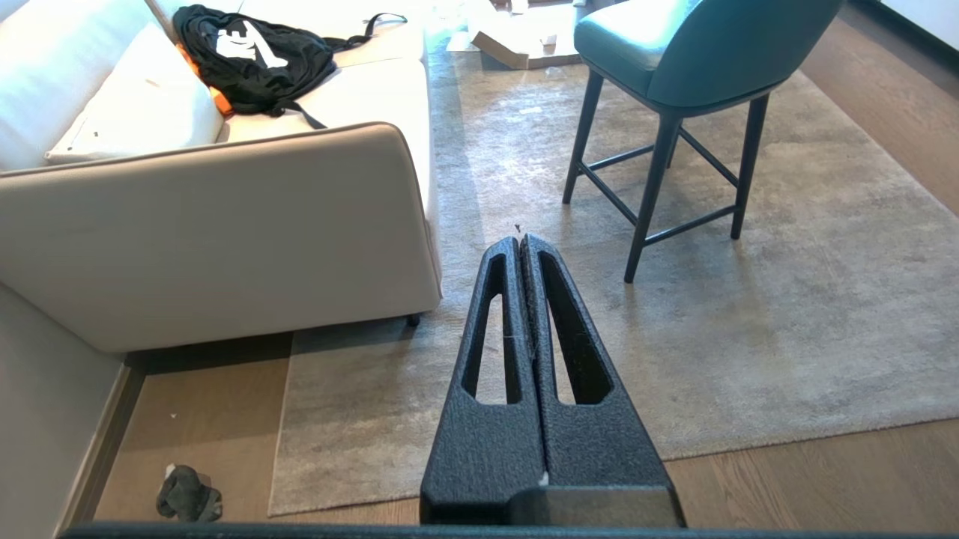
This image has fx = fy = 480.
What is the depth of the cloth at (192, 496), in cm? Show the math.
True size ≈ 13.3 cm
Edges: (161, 487), (222, 505)
Size in the image = √((222 − 161)² + (505 − 487)²) = 64 px
Distance = focal length × true size / size in the image = 480 × 13.3 / 64 = 99.8 cm
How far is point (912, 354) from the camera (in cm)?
118.8
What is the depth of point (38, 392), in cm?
100.3
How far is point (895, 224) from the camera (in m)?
1.44
